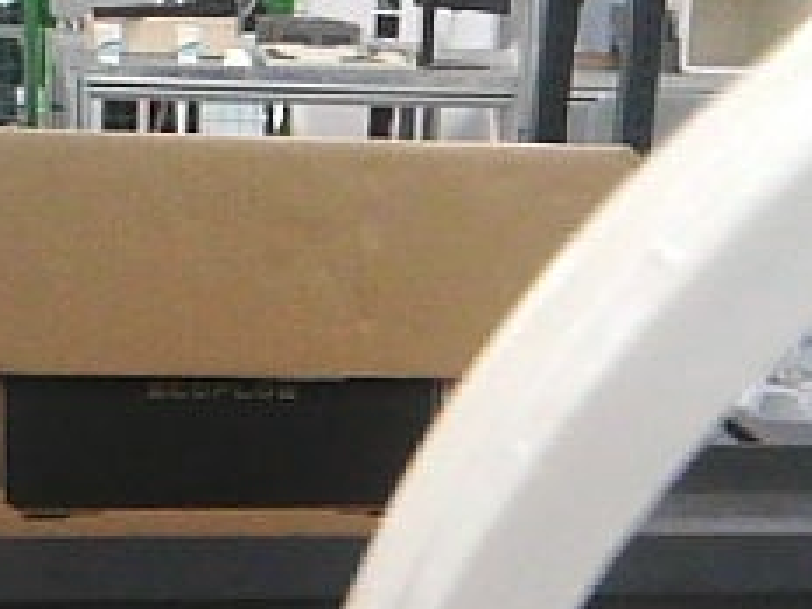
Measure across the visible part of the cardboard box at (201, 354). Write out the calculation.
Physical size ≈ 21.5 cm
Opposite edges: (201, 138), (201, 533)
Apparent size = 533 - 138 = 395 px
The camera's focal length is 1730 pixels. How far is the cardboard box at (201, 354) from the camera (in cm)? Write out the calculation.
Distance from the camera = focal length * physical size / apparent size = 1730 * 21.5 / 395 = 94.2 cm
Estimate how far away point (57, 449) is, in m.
0.928
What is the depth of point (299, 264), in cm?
92.5
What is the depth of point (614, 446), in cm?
7.9
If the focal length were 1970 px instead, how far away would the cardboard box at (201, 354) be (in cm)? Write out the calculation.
Distance from the camera = focal length * physical size / apparent size = 1970 * 21.5 / 395 = 107.2 cm
